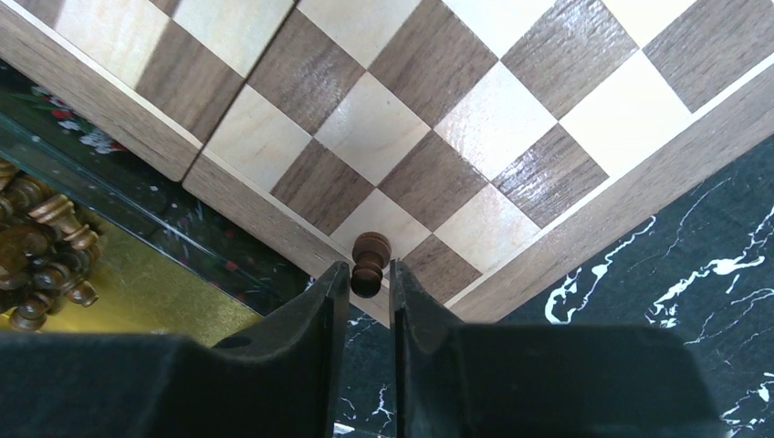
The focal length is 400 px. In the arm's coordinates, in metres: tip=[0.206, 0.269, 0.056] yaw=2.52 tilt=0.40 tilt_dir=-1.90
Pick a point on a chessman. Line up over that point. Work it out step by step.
Chessman: pixel (49, 248)
Where the gripper would land: (366, 269)
Gap right in the image ≈ -0.159 m
Gap up in the image ≈ -0.015 m (measured in the arm's xy plane; from this camera angle, the point appears above the landing spot)
Image right, in the arm's axes = (cos(yaw), sin(yaw)) = (cos(2.52), sin(2.52)) = (-0.813, 0.582)
Image up, in the arm's axes = (-sin(yaw), cos(yaw)) = (-0.582, -0.813)
Move = gap right × image right + gap up × image up = -0.159 × (-0.813, 0.582) + (-0.015) × (-0.582, -0.813) = (0.138, -0.080) m
New position = tip + move = (0.206, 0.269) + (0.138, -0.080) = (0.344, 0.189) m
Distance to move = √(0.138² + (-0.080)²) = 0.160 m
Lined up before the move (within 0.02 m)? 0.160 ≥ 0.02, so no
